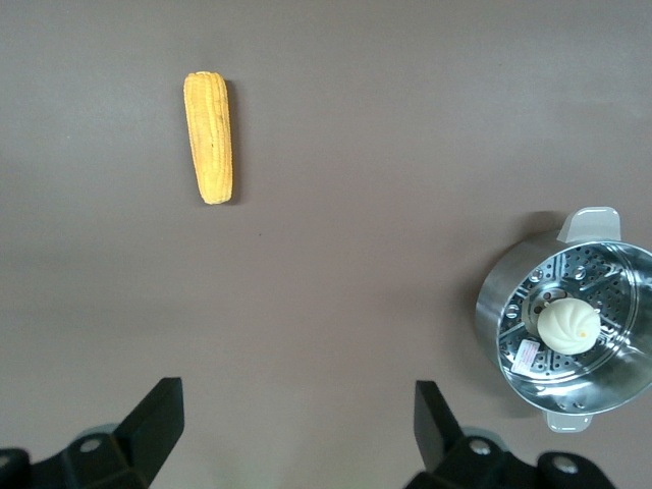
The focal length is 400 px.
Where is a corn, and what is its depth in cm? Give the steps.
Location: (205, 89)
Edges: (202, 71), (217, 203)
Size in the image = √((217 - 202)² + (203 - 71)²) = 133 px
Physical size ≈ 15.5 cm
Depth = focal length × physical size / size in the image = 400 × 15.5 / 133 = 46.6 cm
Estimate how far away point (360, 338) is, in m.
0.579
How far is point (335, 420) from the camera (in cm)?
61.0
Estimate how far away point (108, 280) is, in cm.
55.1
